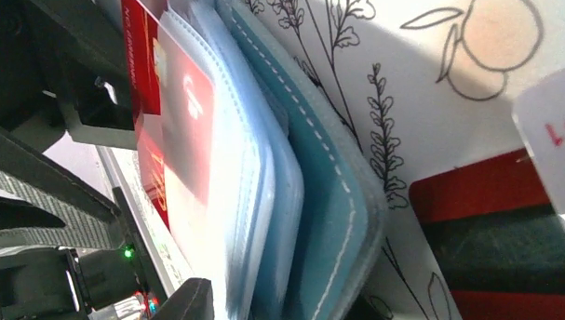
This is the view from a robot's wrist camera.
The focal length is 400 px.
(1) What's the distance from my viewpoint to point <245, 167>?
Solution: 3.1 in
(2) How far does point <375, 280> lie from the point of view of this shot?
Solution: 3.2 in
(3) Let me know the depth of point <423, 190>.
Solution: 2.4 in
